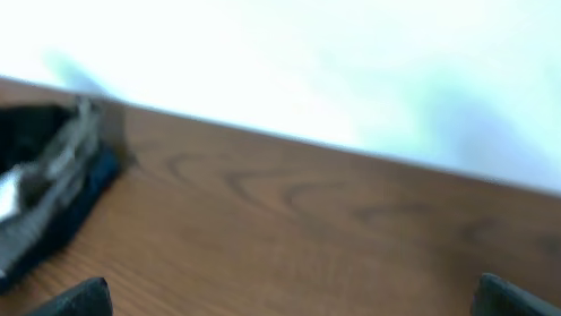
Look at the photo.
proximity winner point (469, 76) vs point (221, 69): point (469, 76)
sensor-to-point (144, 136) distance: 65 centimetres
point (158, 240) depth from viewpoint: 51 centimetres
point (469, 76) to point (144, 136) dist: 51 centimetres
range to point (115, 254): 51 centimetres
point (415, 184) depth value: 51 centimetres
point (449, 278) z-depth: 42 centimetres
